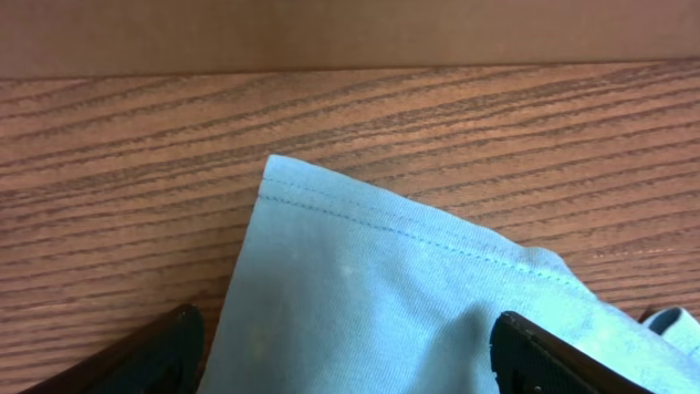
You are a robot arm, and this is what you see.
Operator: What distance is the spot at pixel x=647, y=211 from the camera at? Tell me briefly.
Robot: Somewhere near 13.5cm.
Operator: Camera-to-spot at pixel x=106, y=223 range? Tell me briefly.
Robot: Its depth is about 11.9cm.
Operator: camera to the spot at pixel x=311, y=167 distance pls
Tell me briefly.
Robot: It's roughly 12.7cm from the lens.
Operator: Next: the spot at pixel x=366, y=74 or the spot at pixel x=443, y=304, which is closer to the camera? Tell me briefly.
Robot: The nearer one is the spot at pixel x=443, y=304.
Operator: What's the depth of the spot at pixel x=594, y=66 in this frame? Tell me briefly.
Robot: It's 15.5cm away.
